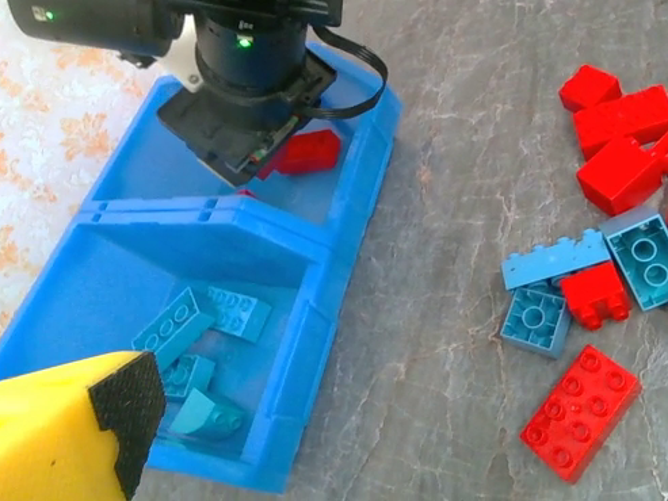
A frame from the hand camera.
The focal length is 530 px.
**Question:** Swiping on a touchscreen showing this image from the small teal brick at (206, 416) straight over to the red lego at (595, 394), would the swipe go left or right?
**Answer:** right

**Question:** For someone opposite the camera, to bring the small teal brick at (206, 416) closer to the red lego at (595, 394), should I say move it to your left or right?
**Answer:** left

